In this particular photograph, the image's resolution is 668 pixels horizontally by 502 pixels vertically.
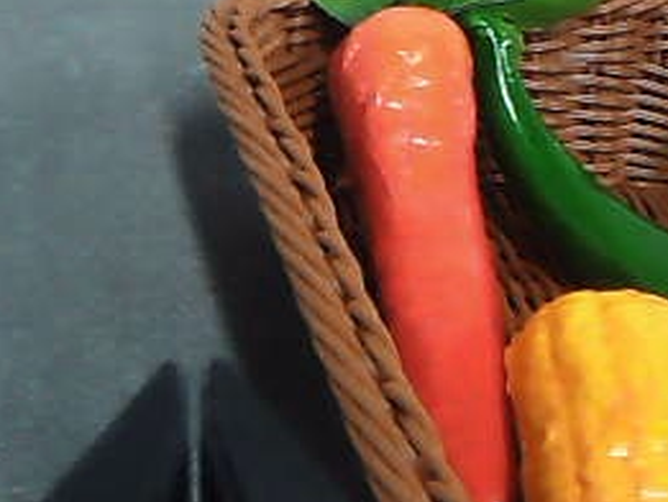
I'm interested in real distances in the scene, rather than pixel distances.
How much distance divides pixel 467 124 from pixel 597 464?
0.103 m

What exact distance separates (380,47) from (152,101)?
0.382ft

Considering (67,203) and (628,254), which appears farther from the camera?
(67,203)

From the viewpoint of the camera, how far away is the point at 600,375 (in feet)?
0.820

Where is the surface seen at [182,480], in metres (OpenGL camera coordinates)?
(-0.013, -0.020, -0.103)

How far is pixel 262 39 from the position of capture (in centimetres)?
32.5

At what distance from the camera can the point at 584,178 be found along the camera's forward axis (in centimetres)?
33.3

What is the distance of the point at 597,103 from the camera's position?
0.378 meters

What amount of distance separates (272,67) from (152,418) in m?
0.228

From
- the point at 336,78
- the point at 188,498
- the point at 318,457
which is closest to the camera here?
the point at 188,498

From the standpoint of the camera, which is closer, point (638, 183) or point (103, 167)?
point (103, 167)

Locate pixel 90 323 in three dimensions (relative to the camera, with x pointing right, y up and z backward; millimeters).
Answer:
(-64, -20, -307)

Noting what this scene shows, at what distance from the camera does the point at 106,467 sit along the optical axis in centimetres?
10.2

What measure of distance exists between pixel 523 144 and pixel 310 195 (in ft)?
0.328

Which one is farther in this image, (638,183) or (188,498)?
(638,183)

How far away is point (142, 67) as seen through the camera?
1.356 feet

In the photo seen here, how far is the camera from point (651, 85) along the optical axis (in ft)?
1.254

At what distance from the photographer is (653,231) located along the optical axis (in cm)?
32.5

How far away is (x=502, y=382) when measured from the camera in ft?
0.880

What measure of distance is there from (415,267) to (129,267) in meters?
0.090

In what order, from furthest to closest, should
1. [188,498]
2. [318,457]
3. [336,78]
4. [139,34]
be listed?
[139,34]
[336,78]
[318,457]
[188,498]

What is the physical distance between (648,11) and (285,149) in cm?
16.1

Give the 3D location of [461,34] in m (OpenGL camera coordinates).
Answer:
(0.036, 0.060, -0.323)
